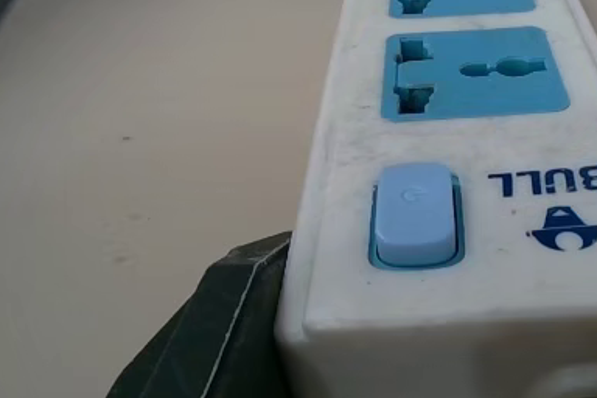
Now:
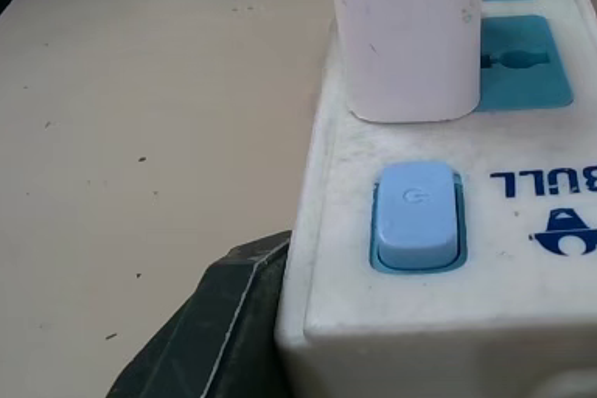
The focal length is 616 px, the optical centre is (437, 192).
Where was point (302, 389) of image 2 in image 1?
on the gripper
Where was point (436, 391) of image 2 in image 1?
moved
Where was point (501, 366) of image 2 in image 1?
moved
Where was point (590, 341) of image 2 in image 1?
moved
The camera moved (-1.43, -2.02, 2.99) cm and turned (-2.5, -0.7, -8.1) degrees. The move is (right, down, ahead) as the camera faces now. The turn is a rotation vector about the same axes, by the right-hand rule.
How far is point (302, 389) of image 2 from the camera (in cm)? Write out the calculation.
In image 1: it moves with the camera, so can't triangulate
Estimated depth ~ 7.6 cm
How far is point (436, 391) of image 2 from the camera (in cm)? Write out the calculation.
In image 1: it moved, so can't triangulate
Estimated depth ~ 7.7 cm
